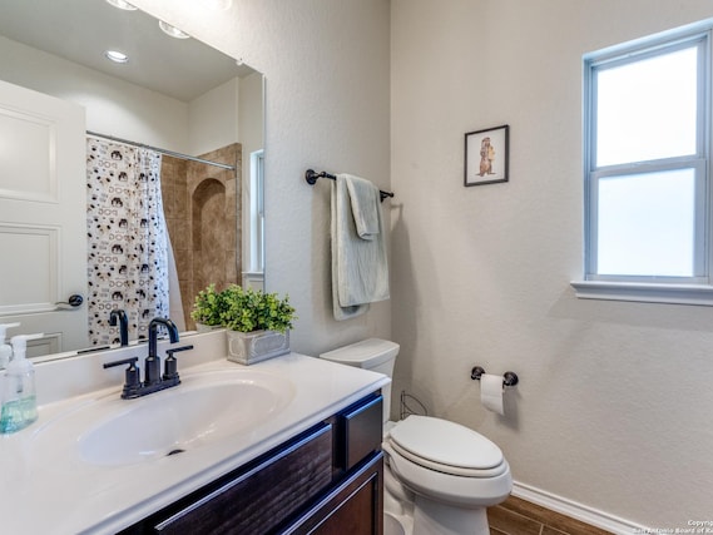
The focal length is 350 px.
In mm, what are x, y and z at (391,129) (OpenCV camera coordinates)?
(197, -801, 2038)

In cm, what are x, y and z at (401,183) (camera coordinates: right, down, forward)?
(25, -48, 201)

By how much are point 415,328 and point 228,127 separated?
1.38 m

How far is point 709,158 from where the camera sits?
1381 mm

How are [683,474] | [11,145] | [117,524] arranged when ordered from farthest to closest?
[683,474] > [11,145] > [117,524]

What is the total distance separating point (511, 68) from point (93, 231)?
72.0 inches

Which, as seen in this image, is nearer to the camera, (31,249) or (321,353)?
(31,249)

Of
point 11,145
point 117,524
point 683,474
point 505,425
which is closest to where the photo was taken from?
point 117,524

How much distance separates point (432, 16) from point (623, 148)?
115 centimetres

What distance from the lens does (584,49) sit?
1529mm

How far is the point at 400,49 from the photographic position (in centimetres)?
200

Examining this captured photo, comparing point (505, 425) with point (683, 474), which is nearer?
point (683, 474)

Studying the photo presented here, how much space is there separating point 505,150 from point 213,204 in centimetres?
134

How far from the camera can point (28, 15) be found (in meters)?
0.79

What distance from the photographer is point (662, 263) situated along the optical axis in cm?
149

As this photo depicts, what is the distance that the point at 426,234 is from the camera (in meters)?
1.93

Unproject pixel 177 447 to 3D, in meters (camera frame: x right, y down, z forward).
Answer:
(-0.44, 0.44, 0.82)

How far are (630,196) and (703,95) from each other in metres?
0.42

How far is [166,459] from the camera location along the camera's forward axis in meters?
0.57

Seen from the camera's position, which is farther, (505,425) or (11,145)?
(505,425)

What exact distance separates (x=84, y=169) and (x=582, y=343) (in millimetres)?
1906

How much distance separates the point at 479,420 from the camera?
1.80m

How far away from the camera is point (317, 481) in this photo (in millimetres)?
779
